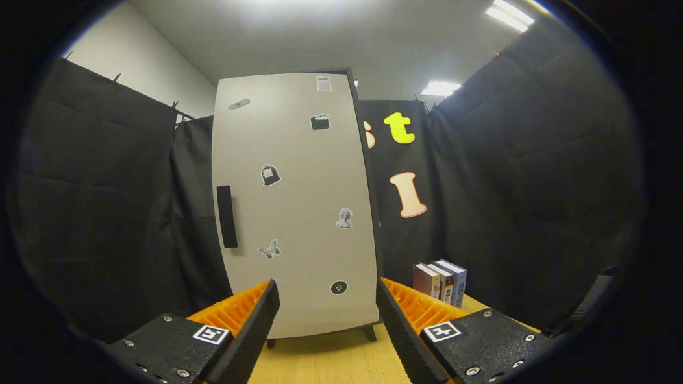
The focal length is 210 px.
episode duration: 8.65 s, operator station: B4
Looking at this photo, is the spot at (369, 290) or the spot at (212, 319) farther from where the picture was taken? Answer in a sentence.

That would be the spot at (369, 290).

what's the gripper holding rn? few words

Nothing, it's empty

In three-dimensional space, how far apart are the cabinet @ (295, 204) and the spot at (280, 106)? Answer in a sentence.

I get 0.215 m.

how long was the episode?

The episode lasted 8.65 s.

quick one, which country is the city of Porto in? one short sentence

Porto is in Portugal.

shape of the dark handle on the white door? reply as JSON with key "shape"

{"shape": "rectangle"}

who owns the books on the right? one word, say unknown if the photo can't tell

Unknown

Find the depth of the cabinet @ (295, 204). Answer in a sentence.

I'd estimate 0.346 m.

